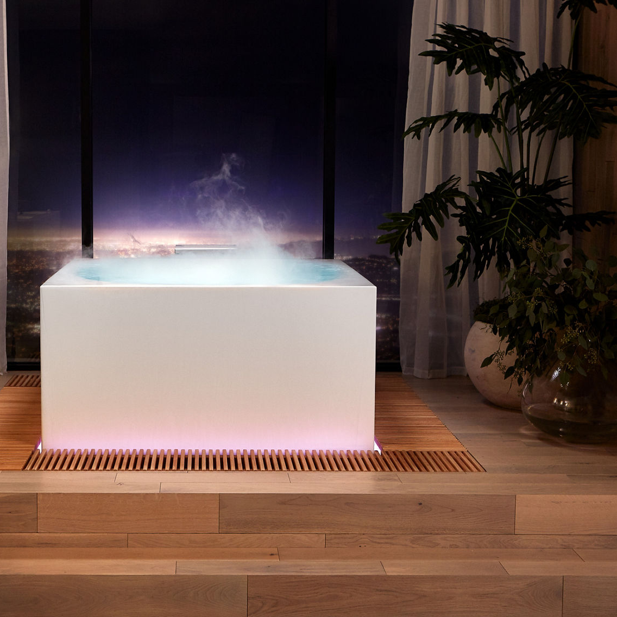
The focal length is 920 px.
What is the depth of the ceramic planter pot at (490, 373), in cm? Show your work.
Edges: (477, 320), (517, 409)
Real size ≈ 37.4 cm
Size in pixels = √((517 - 477)² + (409 - 320)²) = 98 px
Depth = focal length × real size / size in pixels = 920 × 37.4 / 98 = 351.1 cm
